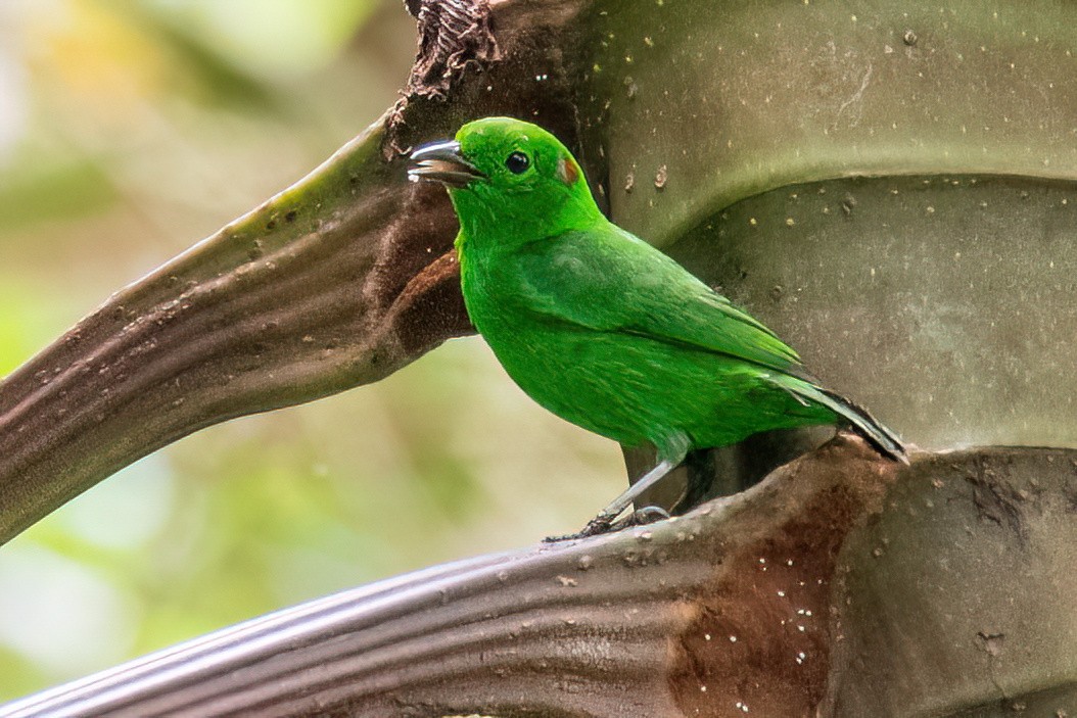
depth at the green bird (cm): 42.3
the green bird grip opening (cm): 4.1
the green bird measured length (cm): 12.4
